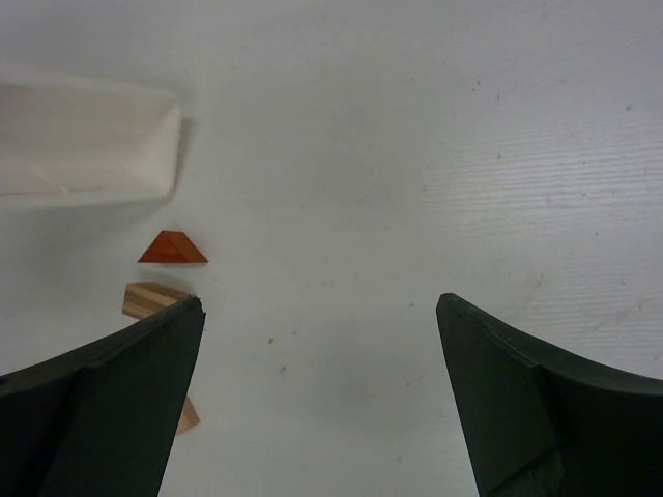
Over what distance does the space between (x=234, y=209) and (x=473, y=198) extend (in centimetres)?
20.8

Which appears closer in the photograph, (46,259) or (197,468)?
(197,468)

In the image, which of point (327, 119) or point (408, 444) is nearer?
point (408, 444)

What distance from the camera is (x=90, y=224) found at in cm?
43.1

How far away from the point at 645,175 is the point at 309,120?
0.253 meters

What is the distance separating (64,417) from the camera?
0.074 metres

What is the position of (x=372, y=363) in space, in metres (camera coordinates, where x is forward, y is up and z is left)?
(0.333, -0.092, -0.032)

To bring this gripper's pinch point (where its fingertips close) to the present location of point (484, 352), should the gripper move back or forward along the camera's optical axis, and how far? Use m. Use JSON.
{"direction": "back", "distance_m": 0.046}

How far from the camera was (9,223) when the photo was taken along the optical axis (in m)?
0.470

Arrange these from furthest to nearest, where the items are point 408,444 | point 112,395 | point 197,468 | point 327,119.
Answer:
point 197,468
point 327,119
point 408,444
point 112,395

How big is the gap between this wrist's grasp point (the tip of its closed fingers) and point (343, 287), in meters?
0.193

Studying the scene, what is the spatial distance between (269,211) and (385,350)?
15.5 cm

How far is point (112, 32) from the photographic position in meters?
0.425

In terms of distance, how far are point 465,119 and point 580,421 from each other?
286mm

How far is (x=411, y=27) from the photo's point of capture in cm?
32.5

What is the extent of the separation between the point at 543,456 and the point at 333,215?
0.282m

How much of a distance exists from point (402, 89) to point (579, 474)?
1.015 feet

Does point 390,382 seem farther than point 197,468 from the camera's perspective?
No

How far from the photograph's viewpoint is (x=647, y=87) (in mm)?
273

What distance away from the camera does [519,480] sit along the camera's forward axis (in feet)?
0.278

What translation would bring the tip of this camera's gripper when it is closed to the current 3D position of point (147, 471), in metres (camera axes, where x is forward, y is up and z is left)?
(-0.044, -0.038, 0.043)

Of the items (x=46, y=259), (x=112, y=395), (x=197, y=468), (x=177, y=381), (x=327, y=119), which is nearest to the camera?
(x=112, y=395)

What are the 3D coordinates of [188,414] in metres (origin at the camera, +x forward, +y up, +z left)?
(0.386, -0.155, 0.138)

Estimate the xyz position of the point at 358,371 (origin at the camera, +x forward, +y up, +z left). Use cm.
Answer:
(33.6, -9.8, -2.1)

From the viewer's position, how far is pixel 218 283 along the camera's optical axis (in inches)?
14.99

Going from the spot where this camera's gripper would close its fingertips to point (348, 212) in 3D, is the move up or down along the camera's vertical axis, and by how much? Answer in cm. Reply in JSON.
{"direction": "up", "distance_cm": 5.1}

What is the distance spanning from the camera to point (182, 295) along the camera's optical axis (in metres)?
0.383
